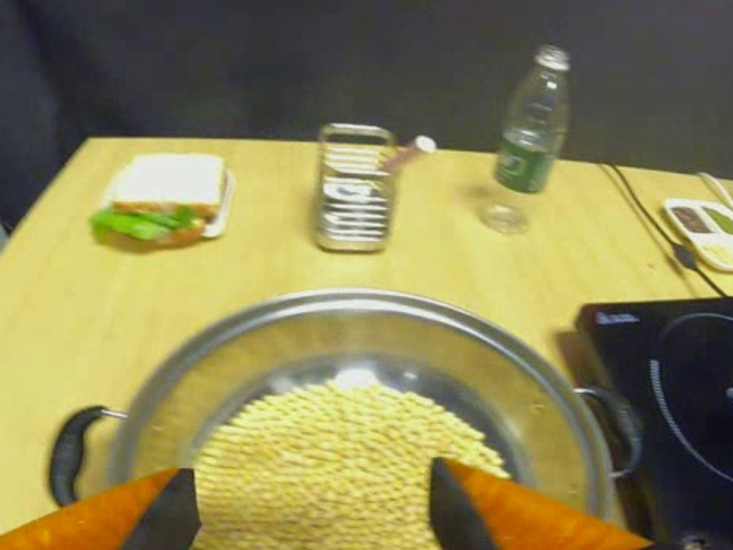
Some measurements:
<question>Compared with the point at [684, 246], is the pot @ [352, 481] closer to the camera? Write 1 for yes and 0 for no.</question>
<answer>1</answer>
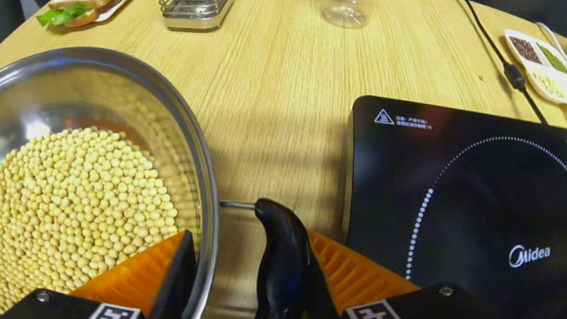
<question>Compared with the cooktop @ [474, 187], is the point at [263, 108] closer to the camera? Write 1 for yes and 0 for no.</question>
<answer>0</answer>
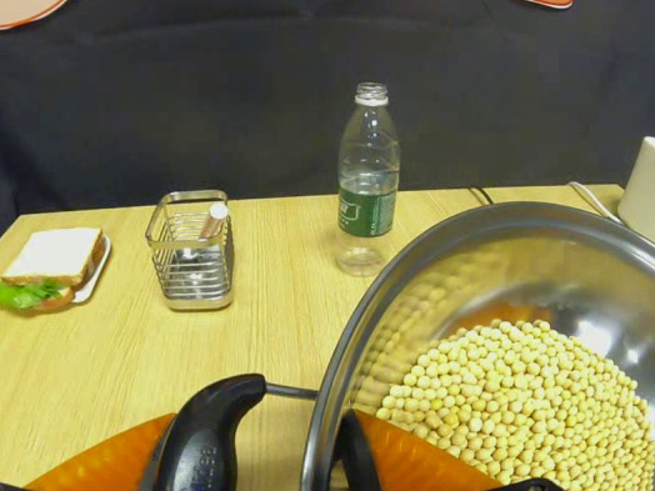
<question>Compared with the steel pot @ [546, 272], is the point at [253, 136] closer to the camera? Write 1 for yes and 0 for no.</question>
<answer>0</answer>
